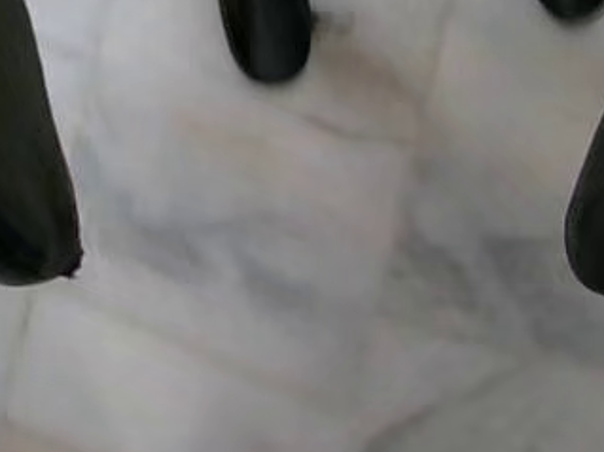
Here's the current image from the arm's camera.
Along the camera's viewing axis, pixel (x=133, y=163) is 621mm out.
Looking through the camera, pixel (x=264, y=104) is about 647mm away.
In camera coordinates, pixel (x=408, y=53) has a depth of 680mm.
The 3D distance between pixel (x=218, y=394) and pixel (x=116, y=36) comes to 300mm.
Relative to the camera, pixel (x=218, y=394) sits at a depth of 629mm.
